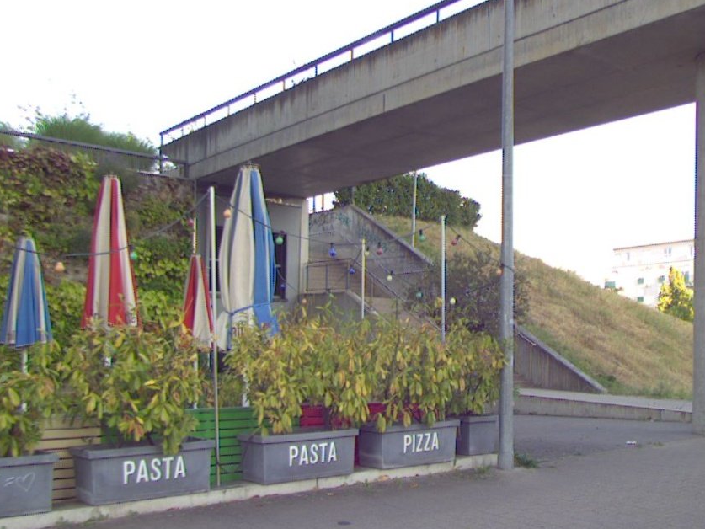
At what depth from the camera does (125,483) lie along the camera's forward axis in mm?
6493

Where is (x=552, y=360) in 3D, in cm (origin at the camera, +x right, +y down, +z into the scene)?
(505, 230, 2055)

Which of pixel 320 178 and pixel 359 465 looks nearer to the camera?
pixel 359 465

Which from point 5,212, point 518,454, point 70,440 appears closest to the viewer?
point 70,440

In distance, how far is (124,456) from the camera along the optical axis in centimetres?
651

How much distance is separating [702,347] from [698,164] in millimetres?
2638

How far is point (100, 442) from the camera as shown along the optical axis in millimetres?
6846

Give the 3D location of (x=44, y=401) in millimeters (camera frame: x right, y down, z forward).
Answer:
(-2229, 966, 6236)

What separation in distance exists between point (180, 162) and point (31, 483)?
17.7 m

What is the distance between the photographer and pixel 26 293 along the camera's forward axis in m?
16.1

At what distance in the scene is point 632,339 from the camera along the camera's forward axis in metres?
24.9

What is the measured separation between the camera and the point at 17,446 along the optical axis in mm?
6167

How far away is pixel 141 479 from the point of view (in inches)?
259

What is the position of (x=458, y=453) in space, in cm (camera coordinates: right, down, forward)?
(112, 191, 860)

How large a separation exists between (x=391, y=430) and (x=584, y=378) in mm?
12814

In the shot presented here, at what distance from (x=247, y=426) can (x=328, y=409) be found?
0.76 metres

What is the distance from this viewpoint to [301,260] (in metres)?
24.3

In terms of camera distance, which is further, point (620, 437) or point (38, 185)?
point (38, 185)

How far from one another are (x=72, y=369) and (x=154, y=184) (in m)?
15.5

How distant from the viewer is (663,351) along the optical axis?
24.9m

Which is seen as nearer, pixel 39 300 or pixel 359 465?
pixel 359 465

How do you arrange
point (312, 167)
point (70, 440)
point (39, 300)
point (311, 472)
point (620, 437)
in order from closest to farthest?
point (70, 440)
point (311, 472)
point (620, 437)
point (39, 300)
point (312, 167)

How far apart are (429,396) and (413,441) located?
480 millimetres
